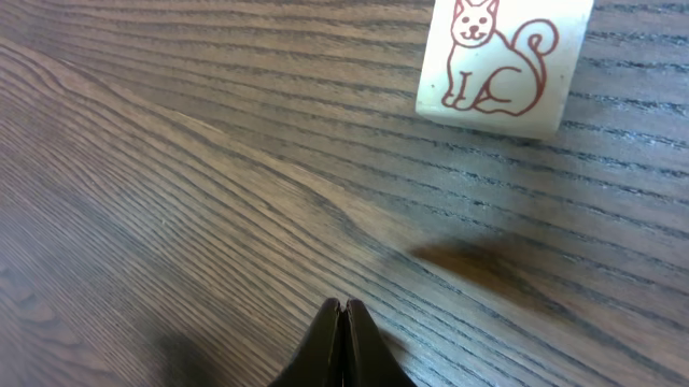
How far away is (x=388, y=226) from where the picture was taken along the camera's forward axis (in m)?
0.120

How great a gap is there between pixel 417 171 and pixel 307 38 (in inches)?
2.49

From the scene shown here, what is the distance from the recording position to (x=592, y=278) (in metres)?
0.094

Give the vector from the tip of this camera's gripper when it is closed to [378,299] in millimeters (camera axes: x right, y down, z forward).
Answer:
(13, 3, 29)

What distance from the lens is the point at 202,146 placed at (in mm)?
156

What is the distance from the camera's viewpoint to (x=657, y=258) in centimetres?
8.8

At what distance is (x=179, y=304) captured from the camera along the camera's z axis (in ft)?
0.569

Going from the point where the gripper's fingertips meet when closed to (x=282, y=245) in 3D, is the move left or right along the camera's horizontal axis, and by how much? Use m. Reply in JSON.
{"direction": "left", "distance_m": 0.023}

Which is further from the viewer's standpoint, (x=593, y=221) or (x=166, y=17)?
(x=166, y=17)

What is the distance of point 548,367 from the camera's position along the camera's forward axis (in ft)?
0.333

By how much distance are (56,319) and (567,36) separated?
0.310 meters

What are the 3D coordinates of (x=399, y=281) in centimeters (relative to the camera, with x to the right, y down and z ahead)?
(2.0, 3.1, 12.0)

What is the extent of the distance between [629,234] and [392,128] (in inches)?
2.81

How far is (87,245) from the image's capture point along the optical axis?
0.675 ft

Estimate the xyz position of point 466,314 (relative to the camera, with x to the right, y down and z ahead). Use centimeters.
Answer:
(4.0, 3.9, 11.1)

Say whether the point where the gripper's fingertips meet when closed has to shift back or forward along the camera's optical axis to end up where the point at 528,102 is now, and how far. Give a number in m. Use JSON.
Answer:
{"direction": "back", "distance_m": 0.024}

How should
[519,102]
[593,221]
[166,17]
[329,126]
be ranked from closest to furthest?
[519,102] < [593,221] < [329,126] < [166,17]

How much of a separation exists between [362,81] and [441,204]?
0.049 m

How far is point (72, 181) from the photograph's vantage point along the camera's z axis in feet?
0.678

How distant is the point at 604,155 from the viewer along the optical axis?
0.298 feet

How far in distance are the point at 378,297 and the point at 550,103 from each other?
83 millimetres

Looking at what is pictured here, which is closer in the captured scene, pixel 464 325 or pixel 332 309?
pixel 332 309

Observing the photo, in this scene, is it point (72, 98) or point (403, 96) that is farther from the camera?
point (72, 98)

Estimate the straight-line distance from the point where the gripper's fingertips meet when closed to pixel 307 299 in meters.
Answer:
0.046

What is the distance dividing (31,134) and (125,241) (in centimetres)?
10.9

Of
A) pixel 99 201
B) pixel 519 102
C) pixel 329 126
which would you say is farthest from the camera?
pixel 99 201

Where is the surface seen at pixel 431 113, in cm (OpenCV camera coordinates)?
(2.1, -1.8, 8.0)
